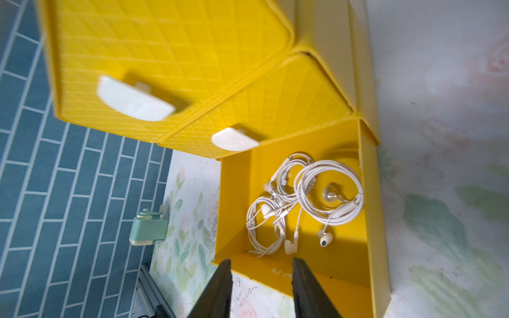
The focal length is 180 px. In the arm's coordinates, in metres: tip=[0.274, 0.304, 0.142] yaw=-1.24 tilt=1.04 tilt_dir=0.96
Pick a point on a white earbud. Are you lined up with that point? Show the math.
White earbud: pixel (326, 236)
Going straight down, the gripper lands at: (348, 248)
Error right in the picture: about -0.018 m
Error up in the picture: about 0.010 m
Picture right, in the arm's axes = (cos(yaw), sin(yaw)) = (cos(-1.24), sin(-1.24)) = (0.325, -0.946)
Picture up, in the arm's axes = (-sin(yaw), cos(yaw)) = (0.946, 0.325)
Move = error right * picture right + error up * picture up = -0.018 * (0.325, -0.946) + 0.010 * (0.946, 0.325) = (0.004, 0.020) m
Goal = tip + move = (0.274, 0.304) + (0.004, 0.020) = (0.278, 0.324) m
Length of the move = sqrt(0.004^2 + 0.020^2) = 0.02040 m
Lined up (within 0.02 m)? 0.02040 >= 0.02, so no
